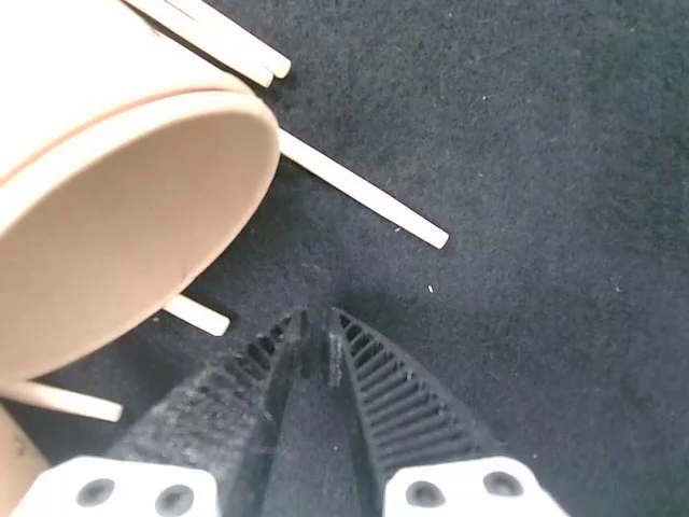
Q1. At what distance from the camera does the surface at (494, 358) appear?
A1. 14.2 cm.

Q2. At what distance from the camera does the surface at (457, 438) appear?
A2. 8.6 cm.

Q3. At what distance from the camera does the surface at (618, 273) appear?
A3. 14.0 cm.

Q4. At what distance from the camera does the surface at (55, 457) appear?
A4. 14.1 cm.

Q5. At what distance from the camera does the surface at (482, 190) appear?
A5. 13.9 cm.

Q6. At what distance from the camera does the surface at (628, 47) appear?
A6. 13.9 cm.

